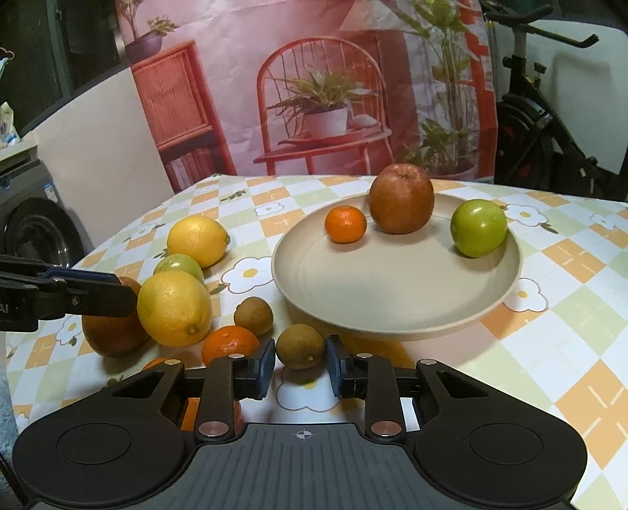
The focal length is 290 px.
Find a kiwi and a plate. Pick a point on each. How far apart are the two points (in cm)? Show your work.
Kiwi: pixel (299, 347), depth ≈ 14.8 cm
Plate: pixel (391, 287), depth ≈ 20.7 cm
Difference across the image ≈ 7.2 cm
Depth difference = 20.7 − 14.8 = 5.9 cm
Distance = √(difference across the image² + depth difference²) = √(7.2² + 5.9²) = 9.3 cm
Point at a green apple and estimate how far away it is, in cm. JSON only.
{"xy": [478, 227], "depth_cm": 18.7}
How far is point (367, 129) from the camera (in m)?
0.852
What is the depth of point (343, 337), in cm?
18.1
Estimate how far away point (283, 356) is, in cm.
15.1
